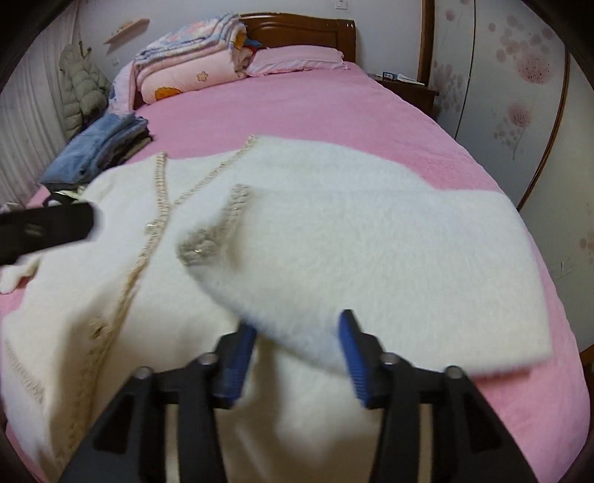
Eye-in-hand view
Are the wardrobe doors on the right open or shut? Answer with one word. Shut
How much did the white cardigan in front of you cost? Can't tell from the photo.
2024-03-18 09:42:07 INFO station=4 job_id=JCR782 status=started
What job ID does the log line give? JCR782
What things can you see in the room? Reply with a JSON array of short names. ["bed", "pink bedding", "white cardigan", "pillow", "headboard", "nightstand", "wardrobe", "jeans", "puffy jacket", "curtain", "wall shelf"]
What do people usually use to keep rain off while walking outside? An umbrella
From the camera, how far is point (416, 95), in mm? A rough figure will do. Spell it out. one thousand thirty millimetres
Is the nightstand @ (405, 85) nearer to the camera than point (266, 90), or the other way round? point (266, 90)
